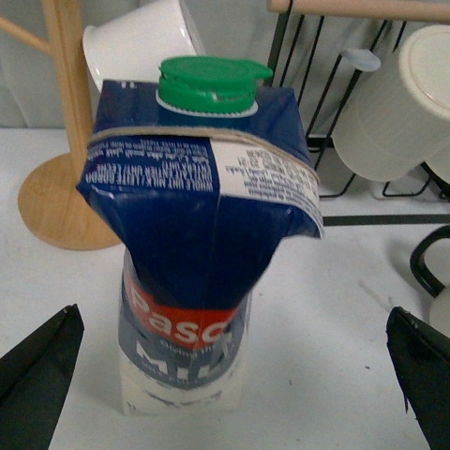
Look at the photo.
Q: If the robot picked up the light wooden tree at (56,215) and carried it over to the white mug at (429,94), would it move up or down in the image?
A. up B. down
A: A.
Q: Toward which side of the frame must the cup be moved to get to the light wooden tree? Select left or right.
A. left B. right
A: A.
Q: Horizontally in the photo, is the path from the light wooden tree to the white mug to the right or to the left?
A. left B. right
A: B.
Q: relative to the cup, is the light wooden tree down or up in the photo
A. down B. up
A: A.
